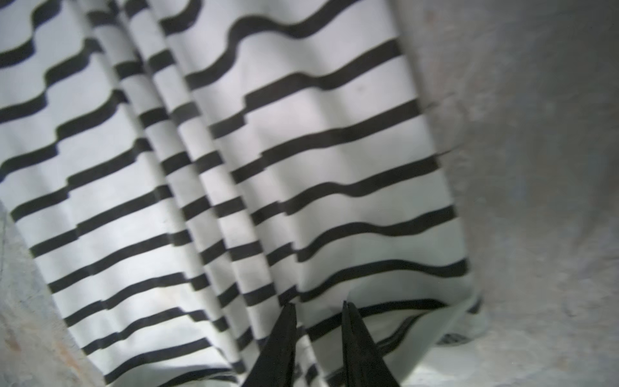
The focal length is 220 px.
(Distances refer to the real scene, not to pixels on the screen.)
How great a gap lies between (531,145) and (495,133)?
0.014 meters

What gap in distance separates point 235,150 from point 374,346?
0.269 ft

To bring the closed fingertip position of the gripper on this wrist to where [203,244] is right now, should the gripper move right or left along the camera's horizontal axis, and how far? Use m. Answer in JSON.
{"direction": "left", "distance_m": 0.049}

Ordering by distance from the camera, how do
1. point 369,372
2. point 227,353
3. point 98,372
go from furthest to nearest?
1. point 98,372
2. point 227,353
3. point 369,372

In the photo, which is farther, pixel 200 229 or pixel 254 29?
pixel 200 229

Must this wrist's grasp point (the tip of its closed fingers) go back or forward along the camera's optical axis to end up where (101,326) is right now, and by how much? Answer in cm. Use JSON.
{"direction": "forward", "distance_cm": 2.6}

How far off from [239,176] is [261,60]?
42 millimetres

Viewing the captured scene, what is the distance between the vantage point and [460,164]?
0.275ft

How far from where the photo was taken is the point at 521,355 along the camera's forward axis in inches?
3.88

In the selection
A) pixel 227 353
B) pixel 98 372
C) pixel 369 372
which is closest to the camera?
pixel 369 372

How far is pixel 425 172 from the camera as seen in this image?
0.265 feet

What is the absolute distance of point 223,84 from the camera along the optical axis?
80 millimetres

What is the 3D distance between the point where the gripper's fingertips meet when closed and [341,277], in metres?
0.021

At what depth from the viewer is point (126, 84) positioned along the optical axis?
0.285 feet

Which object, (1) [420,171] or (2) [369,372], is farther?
(1) [420,171]

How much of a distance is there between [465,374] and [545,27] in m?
0.129

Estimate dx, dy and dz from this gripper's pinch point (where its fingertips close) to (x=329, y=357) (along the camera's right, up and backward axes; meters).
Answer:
(0.007, -0.017, 0.000)

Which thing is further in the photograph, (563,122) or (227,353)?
(227,353)

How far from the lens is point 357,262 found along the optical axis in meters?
0.090

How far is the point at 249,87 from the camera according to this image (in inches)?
3.10

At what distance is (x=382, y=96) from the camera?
0.253 ft

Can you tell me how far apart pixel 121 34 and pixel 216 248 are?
0.289 ft

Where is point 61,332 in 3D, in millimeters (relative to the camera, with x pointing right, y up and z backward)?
(-154, -80, -133)

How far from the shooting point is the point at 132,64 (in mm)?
86

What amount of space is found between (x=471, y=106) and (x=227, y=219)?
0.340 feet

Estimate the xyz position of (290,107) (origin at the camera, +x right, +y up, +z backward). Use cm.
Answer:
(-0.8, 2.9, -7.9)

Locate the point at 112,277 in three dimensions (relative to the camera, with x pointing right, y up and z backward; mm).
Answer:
(-103, -41, -111)
